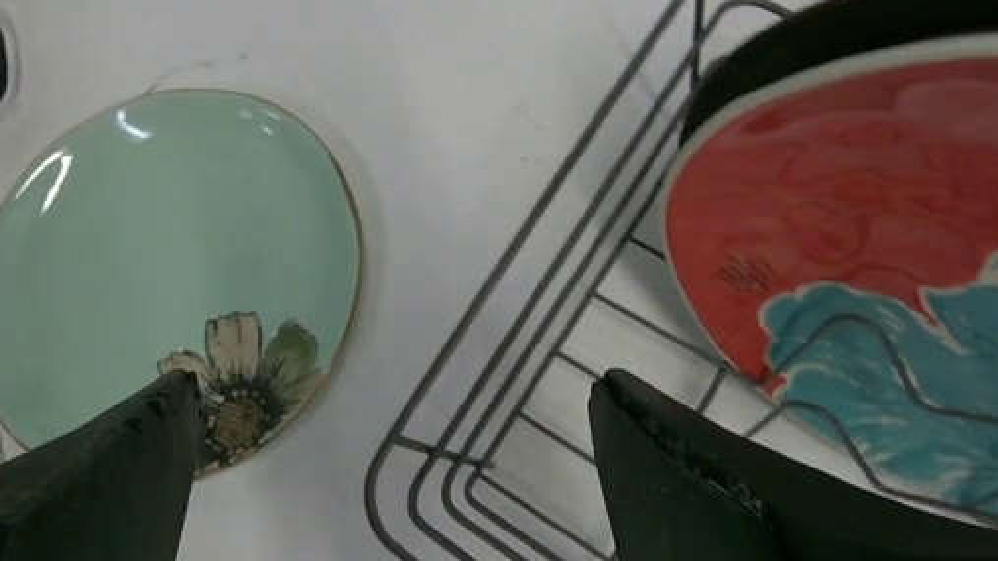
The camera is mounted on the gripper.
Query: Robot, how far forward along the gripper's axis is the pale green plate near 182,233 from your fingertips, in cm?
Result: 18.8 centimeters.
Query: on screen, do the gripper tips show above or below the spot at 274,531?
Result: Above.
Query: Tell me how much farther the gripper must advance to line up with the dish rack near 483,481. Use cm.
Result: 7.1 centimeters.
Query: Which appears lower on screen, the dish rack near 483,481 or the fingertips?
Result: The dish rack near 483,481.
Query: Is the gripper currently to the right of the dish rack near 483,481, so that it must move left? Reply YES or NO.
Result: NO.
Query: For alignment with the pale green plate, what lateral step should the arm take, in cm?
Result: 10.6 centimeters left.
